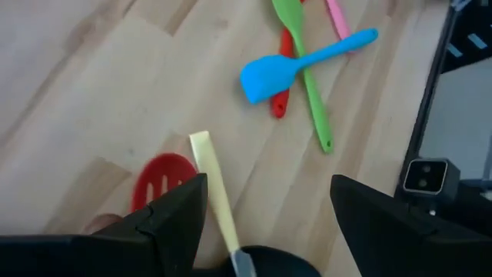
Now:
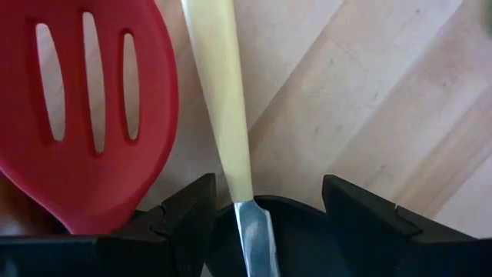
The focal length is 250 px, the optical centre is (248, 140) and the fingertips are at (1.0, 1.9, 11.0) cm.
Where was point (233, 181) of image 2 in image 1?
[227, 238]
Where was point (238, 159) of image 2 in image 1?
[228, 223]
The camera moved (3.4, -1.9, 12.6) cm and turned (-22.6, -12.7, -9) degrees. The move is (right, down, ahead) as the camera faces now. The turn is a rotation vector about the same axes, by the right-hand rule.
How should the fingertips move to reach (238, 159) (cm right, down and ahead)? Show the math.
In image 1: (228, 223)
Lens distortion: small
Without the rotation = (228, 223) rotated by (22.6, 12.7, 9) degrees = (279, 122)
Shift in x = 279 - 238 = 41 px
Pixels from centre = 279 - 248 = 31 px
Depth = (focal length × move right - pixels from centre × move ahead) / shift = (250 × 3.4 - 31 × 12.6) / 41 = (850 - 390.6) / 41 = 459.4 / 41 = 11.2 cm
Right of the camera = (x - centre x) × depth / focal length = (238 - 248) × 11.2 / 250 = -0.4 cm
Down from the camera = (y - centre y) × depth / focal length = (159 - 140) × 11.2 / 250 = 0.9 cm
Offset = (right, down, depth) - fingertips = (-0.4, 0.9, 11.2) - (1.0, 1.9, 11.0) = (-1.4, -1.0, 0.2) cm
Would the fingertips close on that exact spot? maybe
